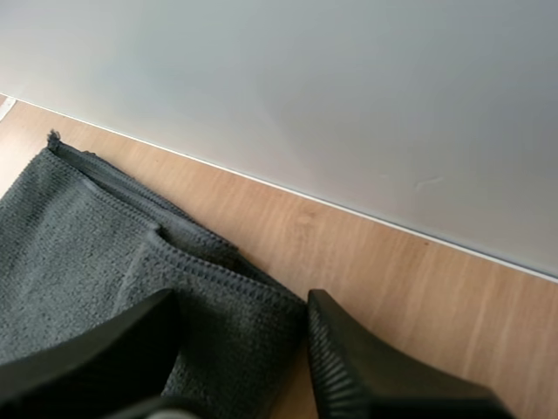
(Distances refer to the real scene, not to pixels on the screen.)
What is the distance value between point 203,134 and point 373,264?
0.335ft

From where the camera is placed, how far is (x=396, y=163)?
0.118 metres

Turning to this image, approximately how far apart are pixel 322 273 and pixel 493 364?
0.058m

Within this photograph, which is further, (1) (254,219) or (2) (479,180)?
(1) (254,219)

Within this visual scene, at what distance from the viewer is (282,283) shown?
12.9 cm

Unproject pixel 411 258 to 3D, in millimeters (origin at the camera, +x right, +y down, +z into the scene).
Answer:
(43, 16, 114)

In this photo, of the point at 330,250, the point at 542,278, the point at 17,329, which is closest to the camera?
the point at 542,278

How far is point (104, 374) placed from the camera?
7.9 centimetres

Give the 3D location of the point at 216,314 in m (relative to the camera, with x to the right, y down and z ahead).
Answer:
(-0.025, 0.039, 0.128)

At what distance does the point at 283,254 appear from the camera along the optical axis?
13.4cm

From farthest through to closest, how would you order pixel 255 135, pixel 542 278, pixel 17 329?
pixel 17 329 > pixel 255 135 > pixel 542 278

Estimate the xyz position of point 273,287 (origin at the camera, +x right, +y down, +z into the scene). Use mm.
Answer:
(-4, 28, 127)

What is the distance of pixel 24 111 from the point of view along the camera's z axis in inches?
11.01

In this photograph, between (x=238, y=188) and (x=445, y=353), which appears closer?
(x=445, y=353)

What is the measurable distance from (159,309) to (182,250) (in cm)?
4.2

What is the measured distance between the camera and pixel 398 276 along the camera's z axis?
11.3cm

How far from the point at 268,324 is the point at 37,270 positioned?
0.140 metres

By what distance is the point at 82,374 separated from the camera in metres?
0.071

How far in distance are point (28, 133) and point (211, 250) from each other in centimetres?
21.9

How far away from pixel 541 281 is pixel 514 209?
0.072 feet

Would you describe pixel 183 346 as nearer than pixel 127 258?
Yes

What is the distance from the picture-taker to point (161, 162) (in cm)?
18.4

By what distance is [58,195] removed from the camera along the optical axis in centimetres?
19.1
